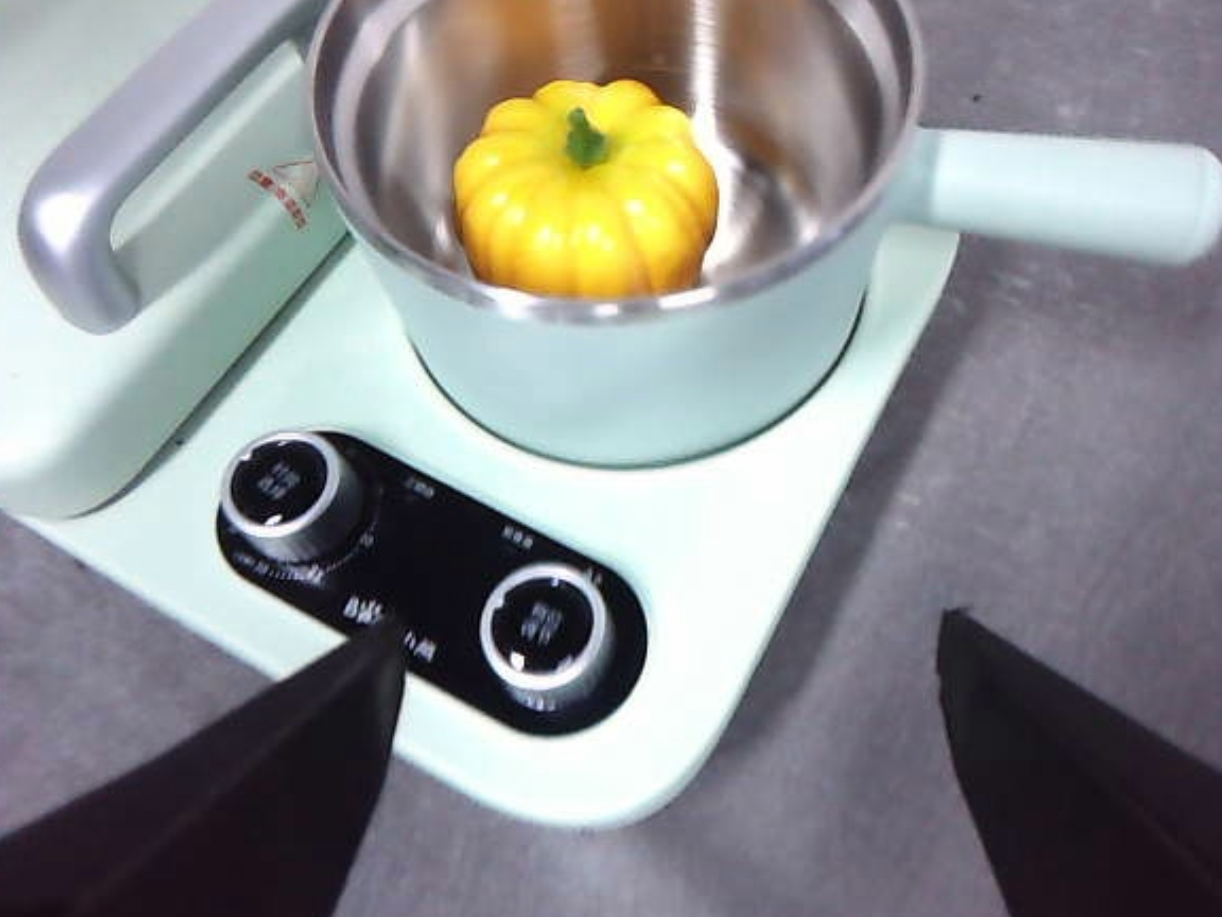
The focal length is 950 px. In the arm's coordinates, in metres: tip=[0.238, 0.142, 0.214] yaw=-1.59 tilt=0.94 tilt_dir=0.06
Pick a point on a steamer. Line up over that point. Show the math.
Steamer: at (612, 366)
Going straight down, the gripper lands at: (729, 863)
Gap right in the image ≈ -0.022 m
Gap up in the image ≈ 0.093 m
Image right, in the arm's axes = (cos(yaw), sin(yaw)) = (cos(-1.59), sin(-1.59)) = (-0.019, -1.000)
Image up, in the arm's axes = (-sin(yaw), cos(yaw)) = (1.000, -0.019)
Move = gap right × image right + gap up × image up = -0.022 × (-0.019, -1.000) + 0.093 × (1.000, -0.019) = (0.093, 0.020) m
New position = tip + move = (0.238, 0.142) + (0.093, 0.020) = (0.331, 0.162) m
Length of the move = √(0.093² + 0.020²) = 0.095 m
Lined up before moving (within 0.02 m)? 0.095 ≥ 0.02, so no
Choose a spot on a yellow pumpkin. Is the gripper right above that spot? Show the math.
Yellow pumpkin: at (584, 189)
Going straight down, the gripper lands at: (729, 863)
Gap right in the image ≈ -0.033 m
Gap up in the image ≈ 0.156 m
Image right, in the arm's axes = (cos(yaw), sin(yaw)) = (cos(-1.59), sin(-1.59)) = (-0.019, -1.000)
Image up, in the arm's axes = (-sin(yaw), cos(yaw)) = (1.000, -0.019)
Move = gap right × image right + gap up × image up = -0.033 × (-0.019, -1.000) + 0.156 × (1.000, -0.019) = (0.157, 0.030) m
New position = tip + move = (0.238, 0.142) + (0.157, 0.030) = (0.395, 0.172) m
Length of the move = √(0.157² + 0.030²) = 0.160 m
Lined up (within 0.02 m)? 0.160 ≥ 0.02, so no
